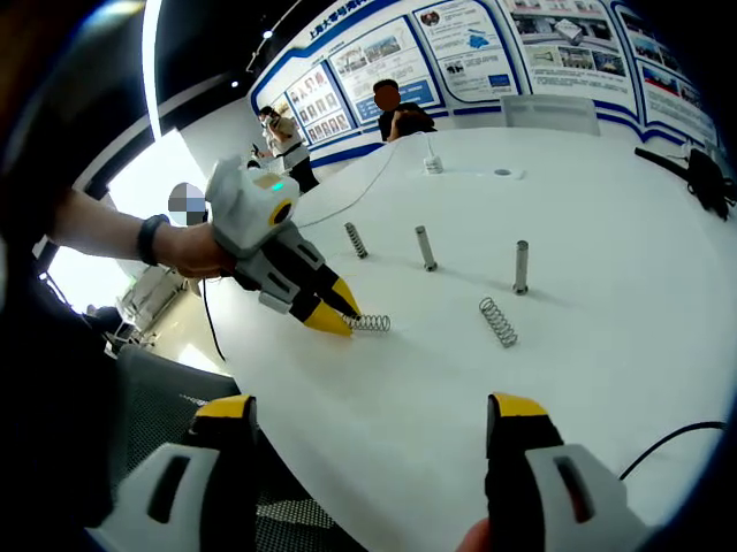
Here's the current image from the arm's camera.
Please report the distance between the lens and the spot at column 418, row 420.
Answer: Its depth is about 16.8 centimeters.
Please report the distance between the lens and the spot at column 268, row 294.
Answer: Its depth is about 20.5 centimeters.
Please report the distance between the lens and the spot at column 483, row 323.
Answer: Its depth is about 21.1 centimeters.
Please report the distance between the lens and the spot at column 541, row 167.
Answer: Its depth is about 39.4 centimeters.
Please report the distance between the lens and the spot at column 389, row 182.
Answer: Its depth is about 58.7 centimeters.
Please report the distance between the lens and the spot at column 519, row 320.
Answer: Its depth is about 19.5 centimeters.
